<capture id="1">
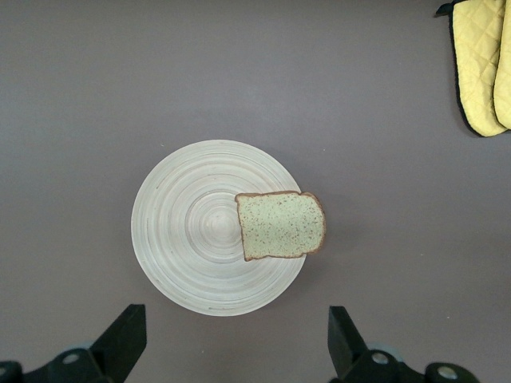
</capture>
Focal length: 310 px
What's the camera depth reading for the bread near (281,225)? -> About 50.3 cm.
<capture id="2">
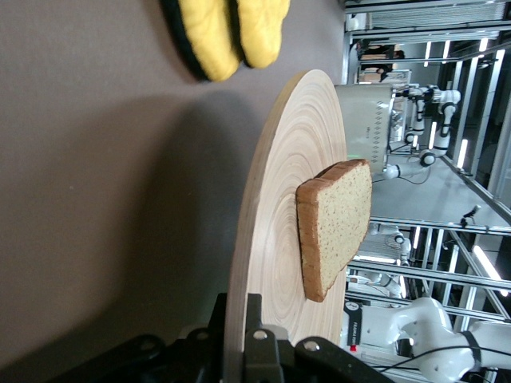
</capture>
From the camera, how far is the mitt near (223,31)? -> About 17.9 cm.
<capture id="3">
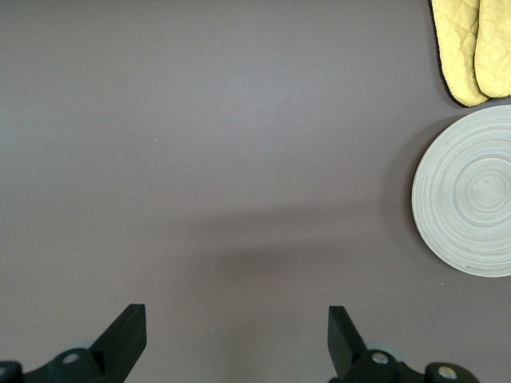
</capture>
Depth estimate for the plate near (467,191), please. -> About 54.7 cm.
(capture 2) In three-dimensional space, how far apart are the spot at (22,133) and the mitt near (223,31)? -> About 12.5 cm.
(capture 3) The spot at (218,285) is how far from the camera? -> About 59.6 cm.
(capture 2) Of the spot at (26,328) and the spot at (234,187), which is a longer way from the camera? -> The spot at (234,187).
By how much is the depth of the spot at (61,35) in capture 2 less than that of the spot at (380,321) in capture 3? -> 49.6 cm.
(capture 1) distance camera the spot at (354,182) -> About 54.0 cm.
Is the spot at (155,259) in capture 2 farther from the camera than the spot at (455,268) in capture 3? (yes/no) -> No.
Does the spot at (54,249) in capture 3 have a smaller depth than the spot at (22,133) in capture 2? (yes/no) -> No.
